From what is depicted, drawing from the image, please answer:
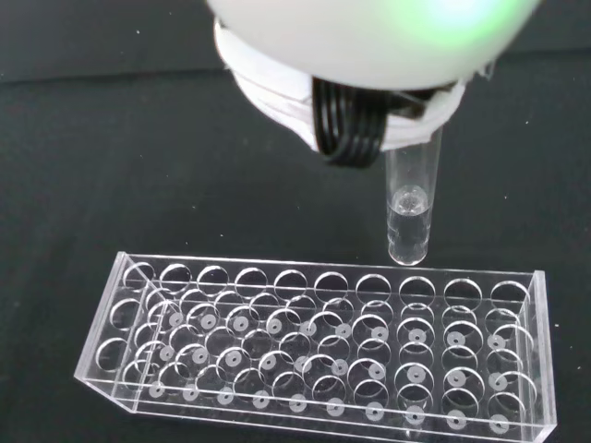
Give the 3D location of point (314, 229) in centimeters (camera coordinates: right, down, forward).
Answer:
(1.2, 0.5, 42.5)

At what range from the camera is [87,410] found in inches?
14.84

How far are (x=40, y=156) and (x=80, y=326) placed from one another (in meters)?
0.185

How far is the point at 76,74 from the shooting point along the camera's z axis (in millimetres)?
568

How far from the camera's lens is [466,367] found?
351 millimetres

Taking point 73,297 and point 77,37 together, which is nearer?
point 73,297

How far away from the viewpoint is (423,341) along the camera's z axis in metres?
0.364

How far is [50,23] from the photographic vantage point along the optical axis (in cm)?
62.1

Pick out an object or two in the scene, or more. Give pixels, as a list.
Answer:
- tube (408, 208)

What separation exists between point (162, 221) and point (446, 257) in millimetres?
221

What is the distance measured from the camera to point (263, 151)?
0.475 meters

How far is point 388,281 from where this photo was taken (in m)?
0.389

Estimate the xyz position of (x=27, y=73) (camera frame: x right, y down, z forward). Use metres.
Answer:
(-0.276, -0.152, 0.580)

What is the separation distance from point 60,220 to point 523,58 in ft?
1.353

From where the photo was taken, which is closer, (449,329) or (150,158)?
(449,329)

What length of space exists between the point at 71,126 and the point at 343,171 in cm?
26.4

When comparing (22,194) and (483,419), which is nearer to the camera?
(483,419)

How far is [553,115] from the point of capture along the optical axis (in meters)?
0.448
